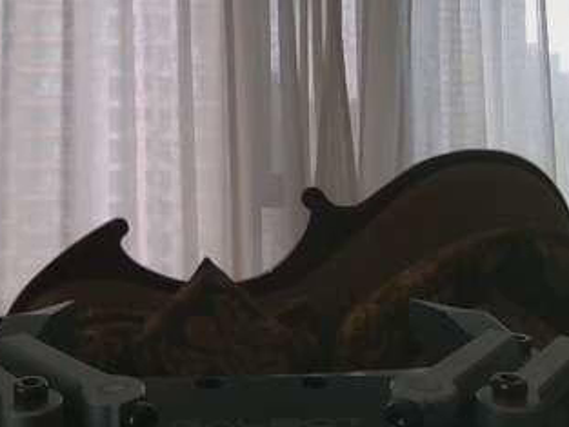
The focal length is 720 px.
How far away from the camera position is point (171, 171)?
2.503m

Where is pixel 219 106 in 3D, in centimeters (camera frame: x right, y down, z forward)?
(-23.7, -38.6, 253.3)

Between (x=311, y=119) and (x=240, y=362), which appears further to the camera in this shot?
(x=311, y=119)

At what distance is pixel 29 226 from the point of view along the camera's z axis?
94.06 inches

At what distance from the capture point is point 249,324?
164.8cm

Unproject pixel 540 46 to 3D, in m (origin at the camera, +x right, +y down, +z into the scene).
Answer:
(0.990, -0.655, 2.841)

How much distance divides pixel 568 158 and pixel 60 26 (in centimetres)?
197.9

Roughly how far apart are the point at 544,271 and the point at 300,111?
1075mm

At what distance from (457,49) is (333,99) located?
1.779 feet

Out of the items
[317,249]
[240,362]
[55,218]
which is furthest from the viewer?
[55,218]

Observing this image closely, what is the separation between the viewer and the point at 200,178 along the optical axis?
2.528 meters

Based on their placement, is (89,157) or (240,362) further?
(89,157)

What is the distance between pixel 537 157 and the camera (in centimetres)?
283.4

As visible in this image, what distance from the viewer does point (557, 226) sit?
213.7 cm

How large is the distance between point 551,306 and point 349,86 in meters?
1.153

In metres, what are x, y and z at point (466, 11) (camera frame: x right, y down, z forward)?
(0.695, -0.780, 2.773)

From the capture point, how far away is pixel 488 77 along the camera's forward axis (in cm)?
280.2

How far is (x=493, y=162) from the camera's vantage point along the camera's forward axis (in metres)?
2.138

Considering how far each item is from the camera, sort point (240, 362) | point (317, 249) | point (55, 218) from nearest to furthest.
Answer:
point (240, 362)
point (317, 249)
point (55, 218)

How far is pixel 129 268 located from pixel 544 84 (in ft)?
5.967

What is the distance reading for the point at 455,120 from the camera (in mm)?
2779

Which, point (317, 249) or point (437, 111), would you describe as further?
point (437, 111)

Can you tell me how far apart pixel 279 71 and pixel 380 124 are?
0.437m
